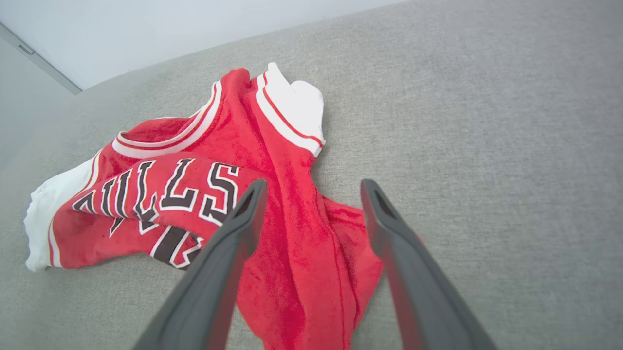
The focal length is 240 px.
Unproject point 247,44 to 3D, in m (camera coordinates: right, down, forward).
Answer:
(-0.107, -0.218, 0.400)

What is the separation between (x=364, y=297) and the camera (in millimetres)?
139

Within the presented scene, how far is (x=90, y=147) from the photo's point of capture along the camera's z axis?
0.334 metres

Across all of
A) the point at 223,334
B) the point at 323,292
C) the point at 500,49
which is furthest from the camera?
the point at 500,49

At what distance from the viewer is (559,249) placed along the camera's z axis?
0.131 metres

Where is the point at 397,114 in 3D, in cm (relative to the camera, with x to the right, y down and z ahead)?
(7.8, -5.2, 20.9)

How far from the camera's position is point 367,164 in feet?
0.624

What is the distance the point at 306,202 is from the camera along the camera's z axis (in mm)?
166

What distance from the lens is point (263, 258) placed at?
0.497 ft

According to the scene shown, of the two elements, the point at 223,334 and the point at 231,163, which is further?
the point at 231,163

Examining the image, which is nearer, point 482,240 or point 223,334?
point 223,334

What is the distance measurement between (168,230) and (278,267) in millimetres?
92

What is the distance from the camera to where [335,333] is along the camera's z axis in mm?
128

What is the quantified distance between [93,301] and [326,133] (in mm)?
263

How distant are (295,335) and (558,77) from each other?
0.289 metres

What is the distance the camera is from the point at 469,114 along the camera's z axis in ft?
0.626

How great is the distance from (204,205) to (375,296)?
0.413 feet

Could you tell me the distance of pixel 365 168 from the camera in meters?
0.189

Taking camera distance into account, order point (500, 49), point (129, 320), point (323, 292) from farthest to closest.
1. point (500, 49)
2. point (129, 320)
3. point (323, 292)

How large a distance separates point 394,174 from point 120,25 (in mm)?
823

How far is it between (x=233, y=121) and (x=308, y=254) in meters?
0.163

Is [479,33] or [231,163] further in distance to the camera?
[479,33]

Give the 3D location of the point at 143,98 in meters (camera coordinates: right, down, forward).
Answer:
(-0.269, -0.119, 0.375)
